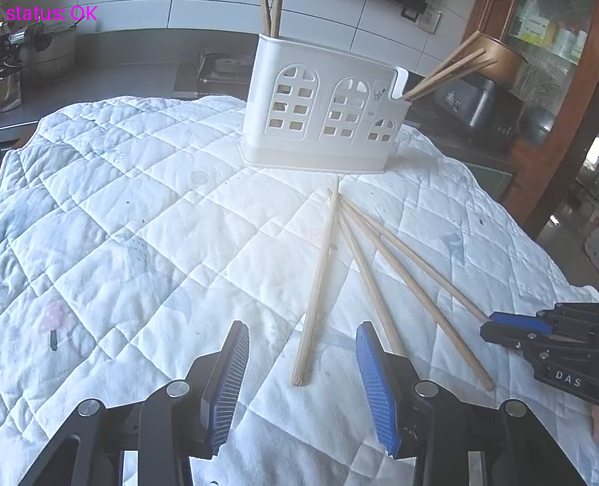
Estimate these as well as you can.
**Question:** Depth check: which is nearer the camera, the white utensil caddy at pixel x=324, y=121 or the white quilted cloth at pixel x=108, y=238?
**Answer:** The white quilted cloth.

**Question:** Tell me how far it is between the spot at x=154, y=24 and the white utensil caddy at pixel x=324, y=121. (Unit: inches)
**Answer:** 33.6 in.

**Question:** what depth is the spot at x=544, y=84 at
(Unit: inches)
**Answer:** 31.3 in.

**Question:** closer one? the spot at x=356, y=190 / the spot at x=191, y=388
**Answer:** The spot at x=191, y=388.

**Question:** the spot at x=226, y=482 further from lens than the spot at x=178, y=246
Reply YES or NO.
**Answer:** NO.

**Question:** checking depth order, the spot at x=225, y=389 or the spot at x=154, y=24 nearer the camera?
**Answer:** The spot at x=225, y=389.

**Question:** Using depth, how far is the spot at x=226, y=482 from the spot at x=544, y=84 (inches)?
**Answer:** 55.1 in.

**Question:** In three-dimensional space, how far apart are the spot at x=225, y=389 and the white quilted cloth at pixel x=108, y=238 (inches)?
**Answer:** 7.2 in.

